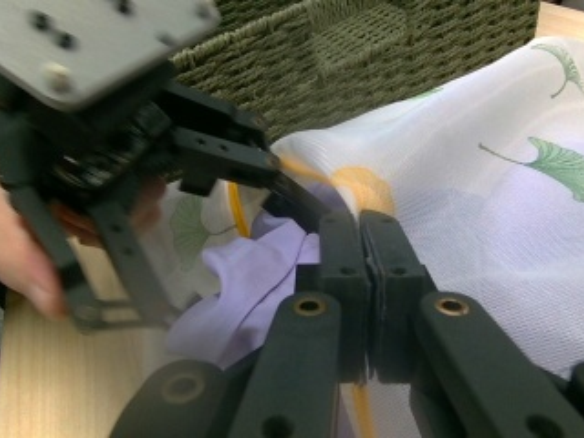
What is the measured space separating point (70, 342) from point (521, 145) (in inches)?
12.63

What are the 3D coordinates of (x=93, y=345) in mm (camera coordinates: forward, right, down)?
(264, -127, 82)

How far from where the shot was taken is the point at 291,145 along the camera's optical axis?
0.199 m

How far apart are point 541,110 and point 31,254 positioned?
0.298 meters

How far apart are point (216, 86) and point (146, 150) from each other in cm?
11.1

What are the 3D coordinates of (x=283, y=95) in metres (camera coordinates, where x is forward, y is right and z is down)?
(0.281, -0.005, -0.087)

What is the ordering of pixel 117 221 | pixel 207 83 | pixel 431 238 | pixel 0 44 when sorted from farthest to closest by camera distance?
1. pixel 207 83
2. pixel 431 238
3. pixel 117 221
4. pixel 0 44

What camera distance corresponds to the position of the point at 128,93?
5.07 inches

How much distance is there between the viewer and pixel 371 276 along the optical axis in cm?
8.2

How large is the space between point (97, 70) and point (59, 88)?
11mm

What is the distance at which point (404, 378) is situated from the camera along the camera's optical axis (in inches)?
3.11

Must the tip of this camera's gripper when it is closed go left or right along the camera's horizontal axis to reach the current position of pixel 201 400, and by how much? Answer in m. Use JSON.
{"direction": "left", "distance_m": 0.029}

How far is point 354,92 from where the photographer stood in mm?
303

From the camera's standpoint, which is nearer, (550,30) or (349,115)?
(349,115)

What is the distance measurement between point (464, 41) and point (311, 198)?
24.1 cm

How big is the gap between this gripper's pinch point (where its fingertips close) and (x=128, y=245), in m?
0.085

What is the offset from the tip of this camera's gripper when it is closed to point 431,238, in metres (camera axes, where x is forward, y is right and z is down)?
(0.085, 0.054, 0.003)

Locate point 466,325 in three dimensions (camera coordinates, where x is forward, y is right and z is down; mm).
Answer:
(64, 29, 18)

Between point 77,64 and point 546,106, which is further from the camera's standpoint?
point 546,106

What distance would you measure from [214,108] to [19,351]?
0.721 ft

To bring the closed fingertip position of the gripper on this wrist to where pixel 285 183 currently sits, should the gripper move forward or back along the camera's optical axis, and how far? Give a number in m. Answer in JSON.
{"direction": "forward", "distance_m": 0.073}

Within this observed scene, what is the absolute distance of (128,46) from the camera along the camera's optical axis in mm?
112

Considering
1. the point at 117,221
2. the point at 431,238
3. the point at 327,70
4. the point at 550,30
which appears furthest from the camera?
the point at 550,30

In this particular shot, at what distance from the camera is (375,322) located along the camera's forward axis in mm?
80

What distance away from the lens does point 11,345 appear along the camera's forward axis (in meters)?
0.282

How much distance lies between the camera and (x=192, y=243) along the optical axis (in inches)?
10.80

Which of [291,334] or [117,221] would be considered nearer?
[291,334]
